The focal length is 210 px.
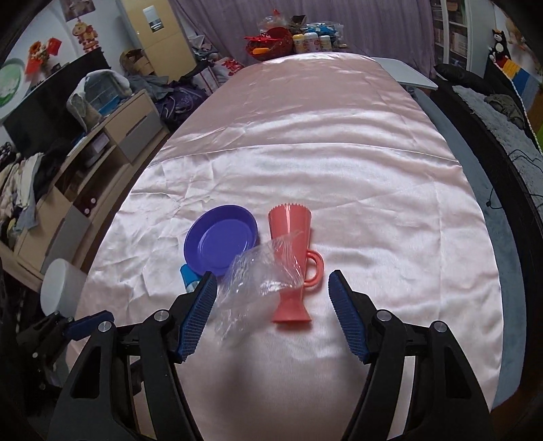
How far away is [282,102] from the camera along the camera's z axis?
35.9cm

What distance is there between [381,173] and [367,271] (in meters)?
0.115

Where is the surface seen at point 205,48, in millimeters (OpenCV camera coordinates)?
(-692, -1858, 1560)

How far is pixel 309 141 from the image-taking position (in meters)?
0.259

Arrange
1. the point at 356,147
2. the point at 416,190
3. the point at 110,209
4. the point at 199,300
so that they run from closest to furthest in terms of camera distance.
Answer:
the point at 199,300 < the point at 416,190 < the point at 356,147 < the point at 110,209

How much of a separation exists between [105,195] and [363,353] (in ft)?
5.068

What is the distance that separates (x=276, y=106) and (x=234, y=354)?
393 millimetres

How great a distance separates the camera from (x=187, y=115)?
57.51 inches

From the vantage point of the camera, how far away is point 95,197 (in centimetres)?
106.2

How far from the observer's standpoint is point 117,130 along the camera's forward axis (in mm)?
1041

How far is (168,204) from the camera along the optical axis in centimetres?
26.4

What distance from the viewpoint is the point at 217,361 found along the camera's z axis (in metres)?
0.138

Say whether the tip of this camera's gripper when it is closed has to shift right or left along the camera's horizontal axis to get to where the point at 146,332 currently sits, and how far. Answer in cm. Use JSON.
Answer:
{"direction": "left", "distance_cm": 4.9}

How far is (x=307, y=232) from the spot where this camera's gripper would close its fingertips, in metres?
0.052

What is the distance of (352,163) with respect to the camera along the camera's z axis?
0.219 meters

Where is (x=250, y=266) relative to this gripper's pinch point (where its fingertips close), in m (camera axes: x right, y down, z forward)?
(-0.015, -0.007, 0.010)

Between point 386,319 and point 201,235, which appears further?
point 201,235

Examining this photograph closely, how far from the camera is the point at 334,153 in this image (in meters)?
0.234

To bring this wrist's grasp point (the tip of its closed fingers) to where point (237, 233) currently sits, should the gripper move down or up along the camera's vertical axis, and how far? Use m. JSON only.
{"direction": "up", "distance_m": 0.026}

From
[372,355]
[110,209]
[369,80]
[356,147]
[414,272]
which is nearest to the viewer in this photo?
[372,355]

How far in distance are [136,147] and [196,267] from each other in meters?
1.515

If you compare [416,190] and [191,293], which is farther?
[416,190]

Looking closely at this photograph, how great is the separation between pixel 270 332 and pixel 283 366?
1.14 inches

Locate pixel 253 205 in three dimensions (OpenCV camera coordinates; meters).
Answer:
(-0.018, -0.019, 0.222)

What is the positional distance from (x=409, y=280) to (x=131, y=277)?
29.1 cm

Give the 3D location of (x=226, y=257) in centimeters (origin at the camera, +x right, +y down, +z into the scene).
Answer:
(-4.2, 3.3, 19.2)

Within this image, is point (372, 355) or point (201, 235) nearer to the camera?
point (372, 355)
